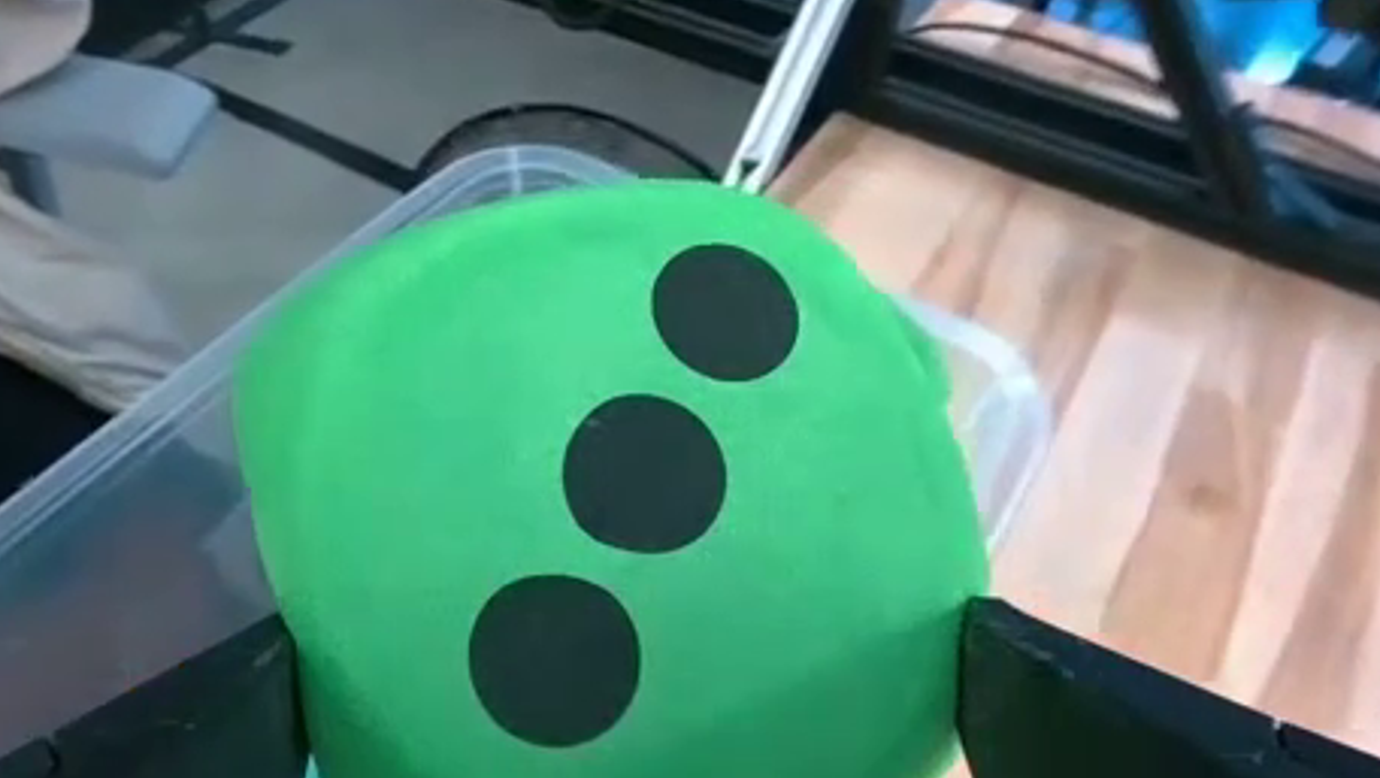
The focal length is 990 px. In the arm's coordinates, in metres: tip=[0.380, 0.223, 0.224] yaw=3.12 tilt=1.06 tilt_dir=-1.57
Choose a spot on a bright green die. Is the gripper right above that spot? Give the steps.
Bright green die: pixel (612, 588)
Spot straight below the gripper: (655, 661)
Error right in the picture ≈ -0.005 m
Error up in the picture ≈ 0.002 m
Picture right, in the arm's axes = (cos(yaw), sin(yaw)) = (cos(3.12), sin(3.12)) = (-1.000, 0.022)
Picture up, in the arm's axes = (-sin(yaw), cos(yaw)) = (-0.022, -1.000)
Move = error right × picture right + error up × picture up = -0.005 × (-1.000, 0.022) + 0.002 × (-0.022, -1.000) = (0.005, -0.002) m
New position = tip + move = (0.380, 0.223) + (0.005, -0.002) = (0.385, 0.221) m
Length of the move = √(0.005² + (-0.002)²) = 0.005 m
Lined up (within 0.02 m)? 0.005 < 0.02, so yes
